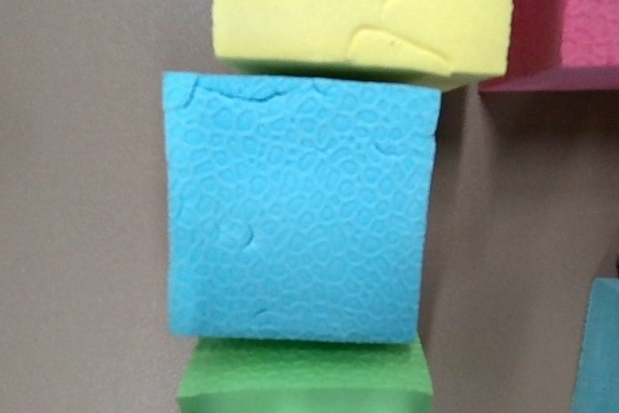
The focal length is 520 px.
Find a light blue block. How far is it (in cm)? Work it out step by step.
Position in the image: (298, 176)
Endpoints: (291, 338), (302, 77)
Apparent size = √((302 - 291)² + (338 - 77)²) = 261 px
Real size ≈ 5.8 cm
Distance = focal length · real size / apparent size = 520 · 5.8 / 261 = 11.6 cm
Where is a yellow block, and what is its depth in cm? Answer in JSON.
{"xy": [370, 1], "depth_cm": 10.7}
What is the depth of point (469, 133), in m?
0.17
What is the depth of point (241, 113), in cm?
10.8
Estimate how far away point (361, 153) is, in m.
0.11
